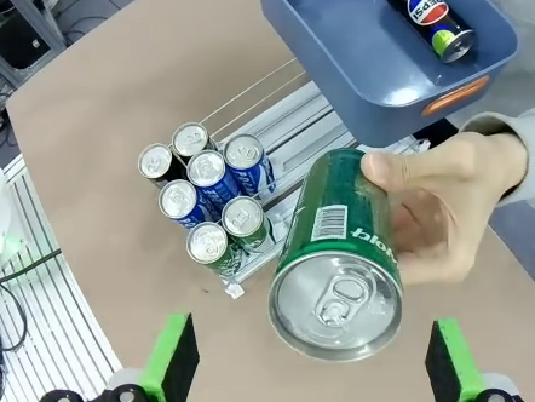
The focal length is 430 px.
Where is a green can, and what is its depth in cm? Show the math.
Pixel: (210, 246)
Endpoints: (206, 265), (224, 231)
Apparent size = sqrt((224 - 206)**2 + (265 - 231)**2) = 38 px
Actual size ~ 4.7 cm
Distance = focal length * actual size / apparent size = 430 * 4.7 / 38 = 53.2 cm
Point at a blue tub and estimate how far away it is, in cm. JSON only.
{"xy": [375, 70], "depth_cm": 47.7}
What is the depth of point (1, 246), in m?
0.816
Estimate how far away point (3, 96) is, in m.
1.664
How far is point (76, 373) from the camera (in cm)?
74.8
